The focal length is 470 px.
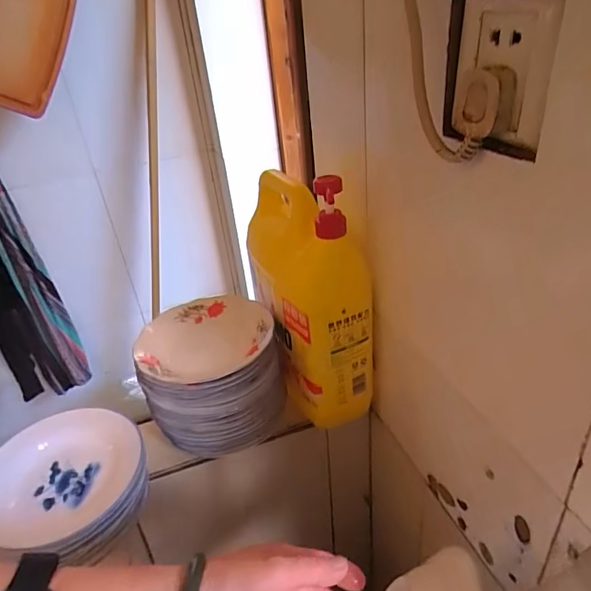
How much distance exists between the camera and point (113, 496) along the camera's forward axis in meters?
0.483

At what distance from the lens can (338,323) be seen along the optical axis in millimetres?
538

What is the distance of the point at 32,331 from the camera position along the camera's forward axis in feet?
4.124

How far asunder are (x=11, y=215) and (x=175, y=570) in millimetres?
1074

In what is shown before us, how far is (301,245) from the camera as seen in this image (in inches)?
22.85

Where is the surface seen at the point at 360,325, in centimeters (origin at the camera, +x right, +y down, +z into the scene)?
(7.7, 3.6, 55.5)

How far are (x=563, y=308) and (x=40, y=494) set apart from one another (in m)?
0.626

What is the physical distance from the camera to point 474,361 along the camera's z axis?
59.6cm

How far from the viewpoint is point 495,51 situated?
0.310 meters

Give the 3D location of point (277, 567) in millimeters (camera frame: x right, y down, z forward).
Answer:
(-12, 181, 313)

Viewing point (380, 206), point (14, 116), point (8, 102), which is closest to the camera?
point (380, 206)

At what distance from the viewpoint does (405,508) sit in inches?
29.41

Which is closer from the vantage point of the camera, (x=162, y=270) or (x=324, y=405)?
(x=324, y=405)

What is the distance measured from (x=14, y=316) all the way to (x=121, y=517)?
96.7 centimetres

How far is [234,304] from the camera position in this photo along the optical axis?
632 millimetres

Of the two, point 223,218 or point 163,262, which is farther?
point 163,262

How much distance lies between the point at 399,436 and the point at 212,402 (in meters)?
0.265

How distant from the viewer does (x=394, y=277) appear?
56.9 cm

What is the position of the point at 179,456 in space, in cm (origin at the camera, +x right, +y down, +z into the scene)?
(-14.9, 20.8, 60.5)

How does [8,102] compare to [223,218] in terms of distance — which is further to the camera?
[223,218]

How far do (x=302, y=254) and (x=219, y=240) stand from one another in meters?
0.859

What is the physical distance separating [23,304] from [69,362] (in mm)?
224

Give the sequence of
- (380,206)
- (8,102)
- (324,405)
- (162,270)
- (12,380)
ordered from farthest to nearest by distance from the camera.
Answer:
(162,270) > (12,380) > (8,102) > (324,405) > (380,206)
